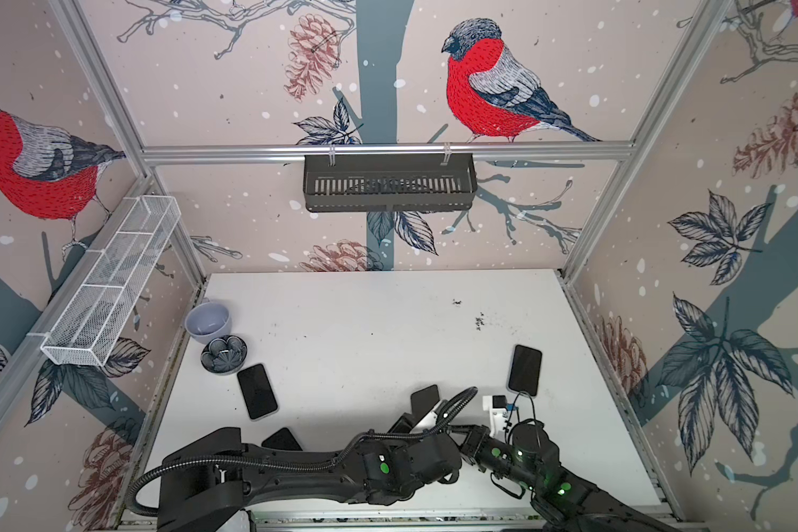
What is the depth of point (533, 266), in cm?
128.3
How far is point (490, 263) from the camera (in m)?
1.284
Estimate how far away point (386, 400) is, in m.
0.972
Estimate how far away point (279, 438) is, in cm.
88.8
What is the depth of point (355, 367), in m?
1.036
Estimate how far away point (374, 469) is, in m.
0.551
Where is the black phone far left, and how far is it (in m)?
(260, 400), 0.958 m
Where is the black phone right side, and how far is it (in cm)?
(524, 372), 98.8 cm
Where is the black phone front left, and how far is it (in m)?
(282, 438), 0.894 m
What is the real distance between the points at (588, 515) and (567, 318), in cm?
68.4
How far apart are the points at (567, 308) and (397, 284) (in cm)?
51.6
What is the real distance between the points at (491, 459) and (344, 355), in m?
0.464
